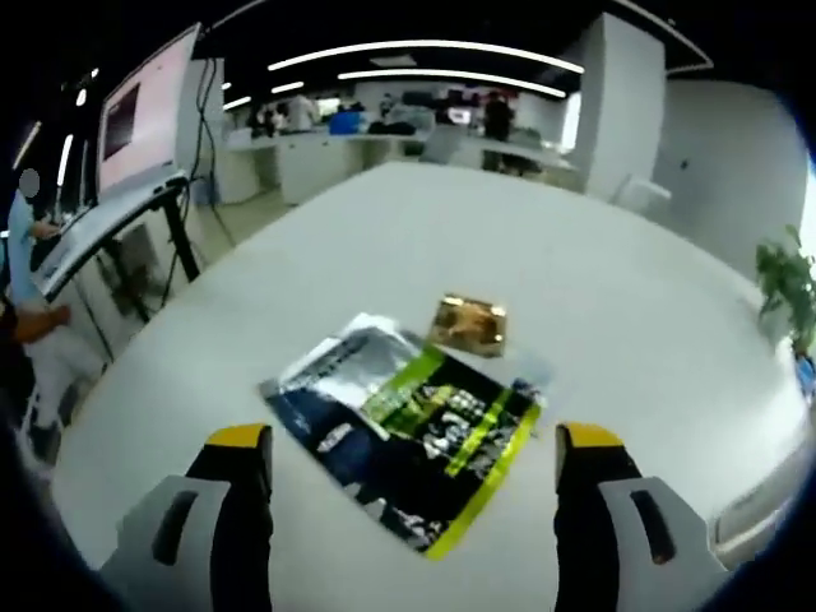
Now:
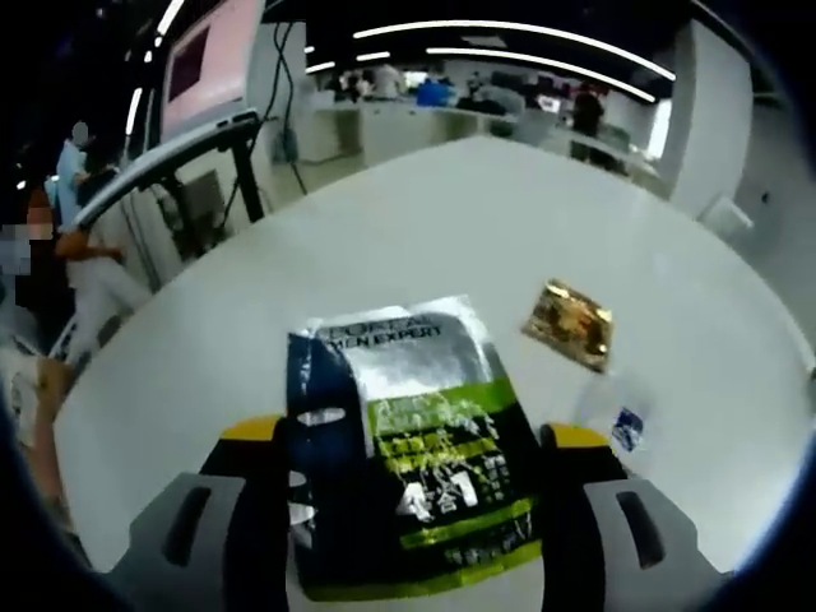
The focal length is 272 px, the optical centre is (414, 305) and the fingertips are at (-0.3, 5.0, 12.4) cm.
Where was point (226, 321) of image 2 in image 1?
[191, 374]
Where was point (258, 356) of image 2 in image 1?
[225, 398]
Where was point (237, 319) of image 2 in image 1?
[200, 370]
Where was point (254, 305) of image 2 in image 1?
[211, 356]
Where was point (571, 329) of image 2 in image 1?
[467, 329]
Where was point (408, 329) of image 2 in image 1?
[348, 350]
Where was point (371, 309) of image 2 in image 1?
[313, 347]
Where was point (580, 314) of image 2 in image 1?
[474, 315]
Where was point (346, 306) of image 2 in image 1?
[290, 344]
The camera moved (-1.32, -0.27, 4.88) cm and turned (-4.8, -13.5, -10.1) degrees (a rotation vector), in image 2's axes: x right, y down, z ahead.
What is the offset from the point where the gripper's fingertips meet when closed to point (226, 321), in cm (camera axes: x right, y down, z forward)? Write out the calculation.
In image 1: (191, 374)
Lens distortion: too large to triangulate
Depth by eye ≈ 16.5 cm
Right of the camera ≈ -13.8 cm
Down from the camera ≈ 1.2 cm
From the fingertips = (right, down, depth) - fingertips = (-13.8, 1.2, 16.5) - (-0.3, 5.0, 12.4) = (-13.5, -3.8, 4.1) cm
Is that point where the fingertips would close? no
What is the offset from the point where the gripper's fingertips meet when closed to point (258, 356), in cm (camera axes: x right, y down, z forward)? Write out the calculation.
In image 1: (225, 398)
Lens distortion: too large to triangulate
Depth by eye ≈ 14.7 cm
Right of the camera ≈ -9.7 cm
Down from the camera ≈ 3.2 cm
From the fingertips = (right, down, depth) - fingertips = (-9.7, 3.2, 14.7) - (-0.3, 5.0, 12.4) = (-9.4, -1.8, 2.3) cm
Is that point where the fingertips would close? no
